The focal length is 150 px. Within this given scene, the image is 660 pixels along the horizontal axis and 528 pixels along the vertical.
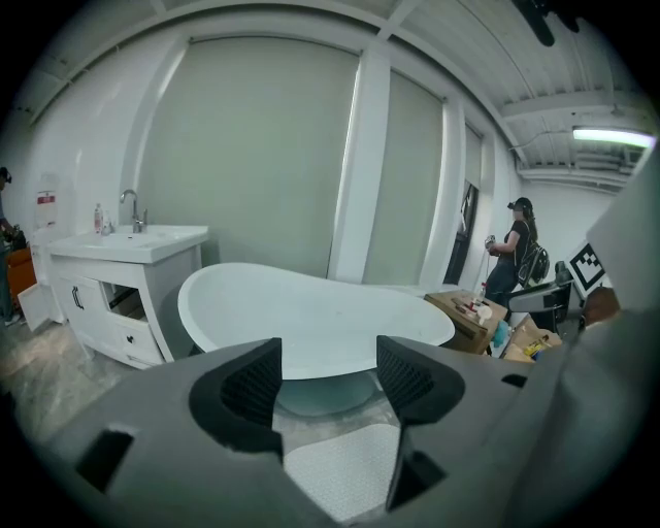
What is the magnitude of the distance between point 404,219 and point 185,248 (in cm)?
150.7

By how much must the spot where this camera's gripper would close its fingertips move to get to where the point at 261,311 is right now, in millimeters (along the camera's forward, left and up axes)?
(646, 365, -205)

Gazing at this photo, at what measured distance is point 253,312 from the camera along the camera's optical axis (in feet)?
2.335

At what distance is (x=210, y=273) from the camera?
55.6 centimetres

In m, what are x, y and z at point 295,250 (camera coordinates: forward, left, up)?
(1.066, 0.239, 0.089)

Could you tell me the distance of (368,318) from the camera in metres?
1.024

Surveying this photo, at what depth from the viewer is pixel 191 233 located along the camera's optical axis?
62.6 cm

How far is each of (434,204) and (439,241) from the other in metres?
0.370

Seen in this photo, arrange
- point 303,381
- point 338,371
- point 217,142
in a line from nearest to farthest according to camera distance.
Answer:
point 303,381 < point 338,371 < point 217,142

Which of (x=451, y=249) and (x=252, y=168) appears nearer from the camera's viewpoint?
(x=252, y=168)

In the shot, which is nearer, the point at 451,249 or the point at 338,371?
the point at 338,371

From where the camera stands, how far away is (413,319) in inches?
36.50

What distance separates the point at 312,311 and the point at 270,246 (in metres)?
0.514

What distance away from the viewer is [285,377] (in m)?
0.274

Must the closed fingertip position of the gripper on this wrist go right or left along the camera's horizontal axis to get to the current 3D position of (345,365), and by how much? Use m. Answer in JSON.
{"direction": "right", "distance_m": 0.033}

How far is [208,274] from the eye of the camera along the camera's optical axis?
542 millimetres

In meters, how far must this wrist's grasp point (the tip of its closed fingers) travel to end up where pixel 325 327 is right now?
0.917

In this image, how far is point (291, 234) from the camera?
1.029m

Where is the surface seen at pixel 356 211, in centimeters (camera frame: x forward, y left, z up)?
(95.6, -16.9, 32.5)

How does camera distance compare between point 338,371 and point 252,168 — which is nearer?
point 338,371

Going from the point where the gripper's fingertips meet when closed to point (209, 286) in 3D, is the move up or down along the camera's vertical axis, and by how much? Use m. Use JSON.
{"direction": "down", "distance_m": 0.039}

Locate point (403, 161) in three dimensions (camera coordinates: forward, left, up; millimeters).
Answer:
(1094, -618, 850)

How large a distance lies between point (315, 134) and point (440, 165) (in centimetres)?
125.0

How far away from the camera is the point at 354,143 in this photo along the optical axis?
0.862 m

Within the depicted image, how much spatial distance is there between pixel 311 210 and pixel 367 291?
66.9 cm

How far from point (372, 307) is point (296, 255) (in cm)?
64.8

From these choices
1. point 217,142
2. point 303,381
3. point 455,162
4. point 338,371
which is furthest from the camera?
point 455,162
